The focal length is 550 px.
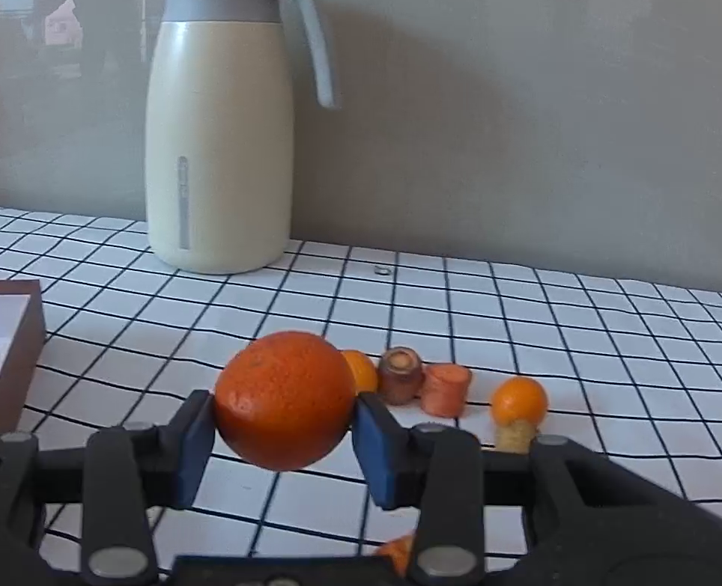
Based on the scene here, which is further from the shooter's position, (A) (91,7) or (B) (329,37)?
(A) (91,7)

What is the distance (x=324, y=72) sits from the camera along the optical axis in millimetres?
425

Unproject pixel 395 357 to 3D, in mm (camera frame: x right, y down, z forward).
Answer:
(21, 39, 343)

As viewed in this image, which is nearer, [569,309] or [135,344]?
[135,344]

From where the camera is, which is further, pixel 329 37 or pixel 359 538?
pixel 329 37

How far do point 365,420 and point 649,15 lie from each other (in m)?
0.542

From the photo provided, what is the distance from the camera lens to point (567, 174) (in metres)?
0.540

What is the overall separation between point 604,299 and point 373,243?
0.246 m

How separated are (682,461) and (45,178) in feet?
2.301

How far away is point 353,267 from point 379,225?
7.7 cm

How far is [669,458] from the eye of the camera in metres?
0.309

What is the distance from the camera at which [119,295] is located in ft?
1.415

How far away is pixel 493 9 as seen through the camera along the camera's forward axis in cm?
48.1

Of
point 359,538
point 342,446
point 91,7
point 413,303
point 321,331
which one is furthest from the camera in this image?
point 91,7

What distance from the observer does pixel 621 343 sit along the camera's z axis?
438mm

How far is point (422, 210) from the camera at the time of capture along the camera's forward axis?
571 mm

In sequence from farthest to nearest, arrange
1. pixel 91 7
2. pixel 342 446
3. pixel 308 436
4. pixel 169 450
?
1. pixel 91 7
2. pixel 342 446
3. pixel 308 436
4. pixel 169 450

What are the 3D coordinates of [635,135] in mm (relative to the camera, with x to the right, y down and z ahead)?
(288, -158, 514)

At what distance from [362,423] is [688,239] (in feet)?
1.864

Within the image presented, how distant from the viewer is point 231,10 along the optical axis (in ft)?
1.298

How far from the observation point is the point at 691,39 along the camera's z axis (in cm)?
46.5

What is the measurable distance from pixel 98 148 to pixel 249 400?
1.806 ft

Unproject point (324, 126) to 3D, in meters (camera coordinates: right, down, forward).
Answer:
(-0.034, -0.166, 0.544)
